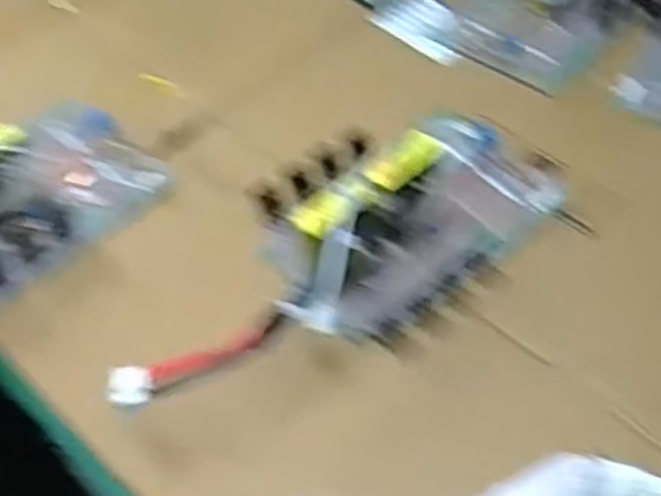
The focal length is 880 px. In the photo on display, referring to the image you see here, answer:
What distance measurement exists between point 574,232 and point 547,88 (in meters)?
0.14

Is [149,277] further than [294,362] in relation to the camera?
Yes

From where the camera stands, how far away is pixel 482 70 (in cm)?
63.5

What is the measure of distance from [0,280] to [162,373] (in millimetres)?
158

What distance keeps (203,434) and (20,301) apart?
14.5 centimetres

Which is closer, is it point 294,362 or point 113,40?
point 294,362

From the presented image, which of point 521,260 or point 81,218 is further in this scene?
point 81,218

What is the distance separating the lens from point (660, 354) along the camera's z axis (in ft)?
1.55

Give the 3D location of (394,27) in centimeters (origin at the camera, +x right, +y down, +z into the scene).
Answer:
(5.0, -16.6, 67.2)

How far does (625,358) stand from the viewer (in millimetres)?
476

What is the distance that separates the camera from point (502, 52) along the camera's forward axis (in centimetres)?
63.5

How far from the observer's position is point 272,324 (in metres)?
0.45

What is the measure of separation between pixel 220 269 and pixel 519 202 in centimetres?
18.7

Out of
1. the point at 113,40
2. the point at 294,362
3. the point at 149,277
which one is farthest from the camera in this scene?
the point at 113,40

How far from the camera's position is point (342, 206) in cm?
48.6

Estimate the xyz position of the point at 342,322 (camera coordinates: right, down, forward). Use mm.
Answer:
(8, 43, 498)

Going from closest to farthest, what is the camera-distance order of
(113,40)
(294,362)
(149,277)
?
1. (294,362)
2. (149,277)
3. (113,40)

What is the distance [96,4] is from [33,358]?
0.34 m

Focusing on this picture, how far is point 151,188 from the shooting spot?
58.0 centimetres

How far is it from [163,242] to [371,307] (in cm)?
14.4

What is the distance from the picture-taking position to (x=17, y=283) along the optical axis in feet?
1.78

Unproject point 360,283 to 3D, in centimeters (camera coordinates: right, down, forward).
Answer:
(1.9, 2.0, 50.5)

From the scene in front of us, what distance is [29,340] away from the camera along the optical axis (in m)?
0.52
